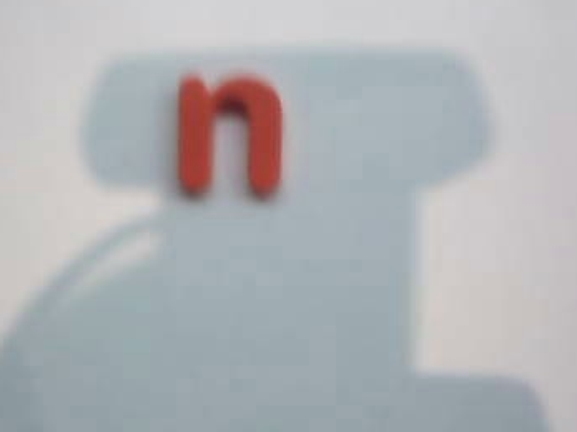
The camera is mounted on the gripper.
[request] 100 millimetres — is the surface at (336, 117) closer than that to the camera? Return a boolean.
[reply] false
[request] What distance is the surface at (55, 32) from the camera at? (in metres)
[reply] 0.162 metres, roughly.
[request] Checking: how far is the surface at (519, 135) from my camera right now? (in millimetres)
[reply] It's about 162 millimetres away.
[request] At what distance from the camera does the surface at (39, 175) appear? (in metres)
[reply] Depth: 0.161 metres.
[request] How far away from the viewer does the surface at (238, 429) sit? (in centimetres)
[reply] It's 15.9 centimetres away.
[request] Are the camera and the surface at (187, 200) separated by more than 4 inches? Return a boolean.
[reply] true
